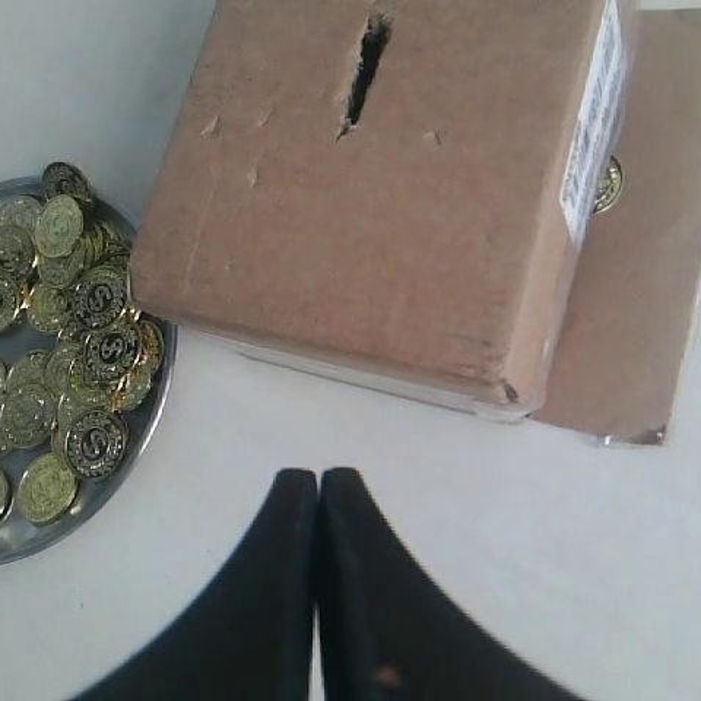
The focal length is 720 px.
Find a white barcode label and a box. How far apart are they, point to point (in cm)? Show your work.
White barcode label: pixel (606, 69), depth ≈ 24.1 cm
Box: pixel (367, 215), depth ≈ 22.4 cm
Difference across the image ≈ 9.5 cm
Depth difference = 24.1 - 22.4 = 1.7 cm
Distance = √(difference across the image² + depth difference²) = √(9.5² + 1.7²) = 9.7 cm
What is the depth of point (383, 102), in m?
0.230
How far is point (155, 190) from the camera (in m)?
0.252
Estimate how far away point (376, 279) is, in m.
0.218
